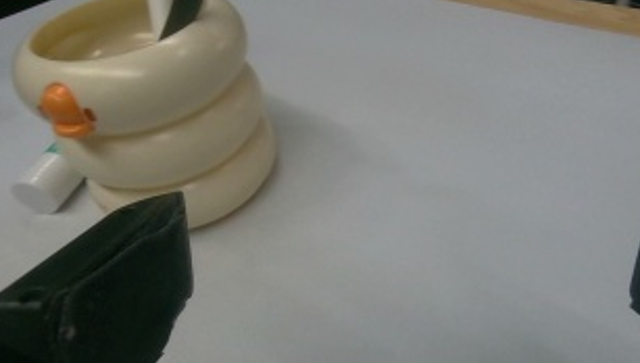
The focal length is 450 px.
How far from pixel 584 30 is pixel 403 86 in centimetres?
16.2

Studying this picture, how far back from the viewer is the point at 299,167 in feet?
0.892

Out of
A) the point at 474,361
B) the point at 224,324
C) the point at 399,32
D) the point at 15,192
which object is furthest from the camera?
the point at 399,32

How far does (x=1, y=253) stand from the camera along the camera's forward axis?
260mm

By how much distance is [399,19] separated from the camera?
1.305ft

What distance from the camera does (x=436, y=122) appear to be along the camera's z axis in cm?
28.4

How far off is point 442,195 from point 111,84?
16.2cm

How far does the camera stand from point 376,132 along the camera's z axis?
0.286 meters

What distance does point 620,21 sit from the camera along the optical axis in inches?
14.94

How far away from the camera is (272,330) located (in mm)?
198

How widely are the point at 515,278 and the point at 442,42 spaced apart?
0.224 metres

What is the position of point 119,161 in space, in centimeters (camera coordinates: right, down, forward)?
(-8.5, -0.9, 20.4)

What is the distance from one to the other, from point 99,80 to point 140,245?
0.440 ft

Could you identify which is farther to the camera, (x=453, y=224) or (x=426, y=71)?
(x=426, y=71)

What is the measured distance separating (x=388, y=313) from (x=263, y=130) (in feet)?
0.389

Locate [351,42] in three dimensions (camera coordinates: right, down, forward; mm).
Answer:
(27, -116, 378)

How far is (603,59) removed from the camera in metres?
0.308

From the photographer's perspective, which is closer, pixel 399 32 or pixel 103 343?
pixel 103 343

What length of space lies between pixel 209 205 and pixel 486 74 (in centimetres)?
21.3

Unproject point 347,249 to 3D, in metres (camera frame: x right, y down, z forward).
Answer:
(0.014, 0.033, 0.223)

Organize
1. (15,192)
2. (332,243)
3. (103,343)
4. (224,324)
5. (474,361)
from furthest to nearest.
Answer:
(15,192) > (332,243) > (224,324) > (474,361) > (103,343)

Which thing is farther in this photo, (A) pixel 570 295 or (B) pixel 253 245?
(B) pixel 253 245

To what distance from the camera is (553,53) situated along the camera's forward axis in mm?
323
